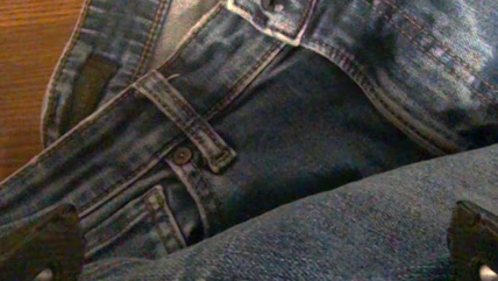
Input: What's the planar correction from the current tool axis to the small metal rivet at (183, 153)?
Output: left 4.4 centimetres, then down 4.3 centimetres
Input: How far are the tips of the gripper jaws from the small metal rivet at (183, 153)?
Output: 10.9 centimetres
